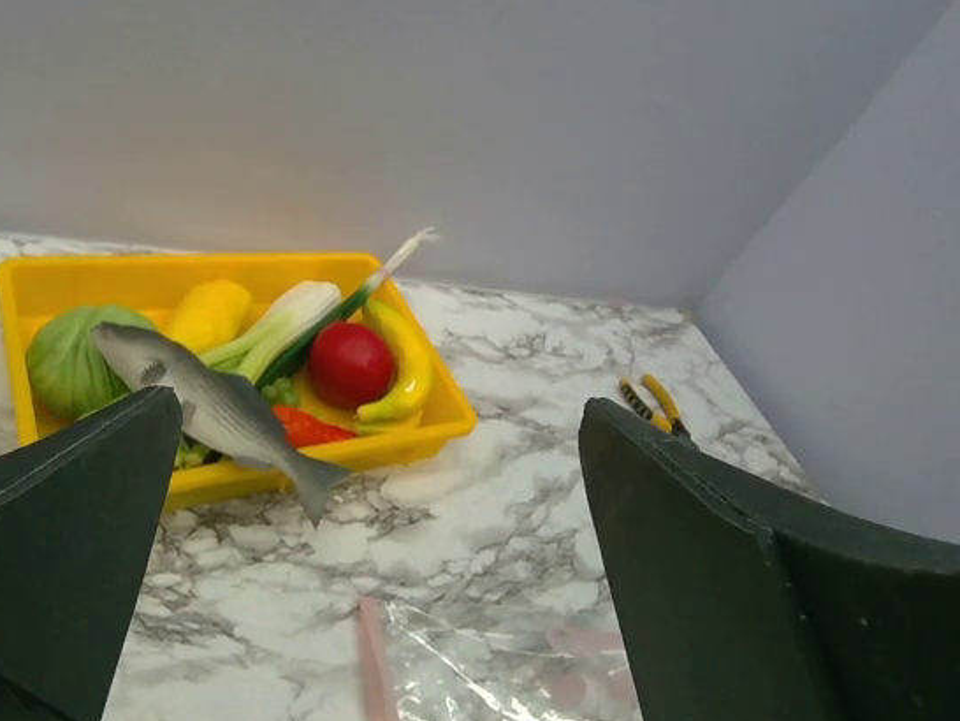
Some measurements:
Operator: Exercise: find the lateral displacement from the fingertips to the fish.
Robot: Left: 11.9 centimetres
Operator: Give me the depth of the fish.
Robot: 49.7 centimetres
